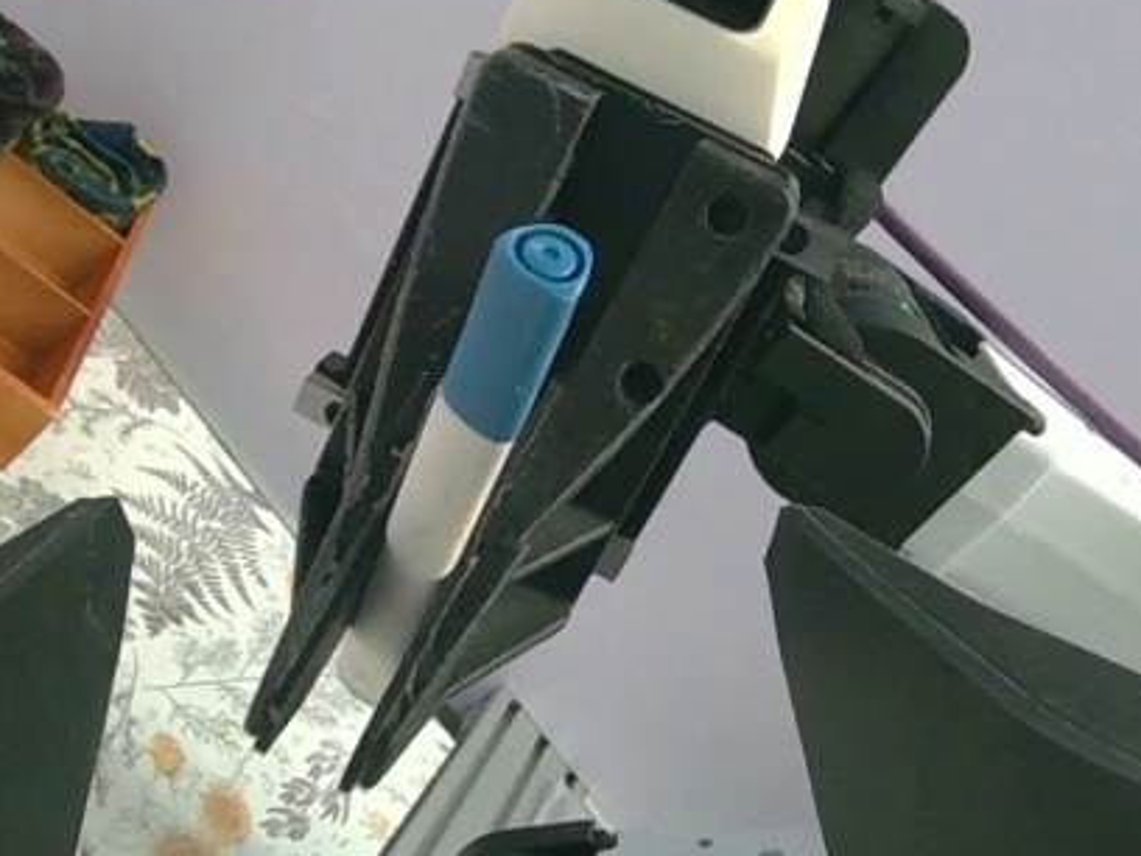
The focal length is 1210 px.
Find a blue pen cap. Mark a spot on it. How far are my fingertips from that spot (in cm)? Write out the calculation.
Where the fingertips would meet: at (455, 528), depth ≈ 14.9 cm
Blue pen cap: at (538, 272), depth ≈ 14.6 cm
Ahead = object depth - fingertip depth = 14.6 - 14.9 = -0.3 cm
Right of the fingertips ≈ 1.0 cm
Down from the fingertips ≈ -3.1 cm
Straight-line distance = √(ahead² + right² + down²) = √((-0.3)² + 1.0² + (-3.1)²) = 3.3 cm
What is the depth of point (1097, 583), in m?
0.340
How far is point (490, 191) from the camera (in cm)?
21.4
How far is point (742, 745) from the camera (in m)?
0.766
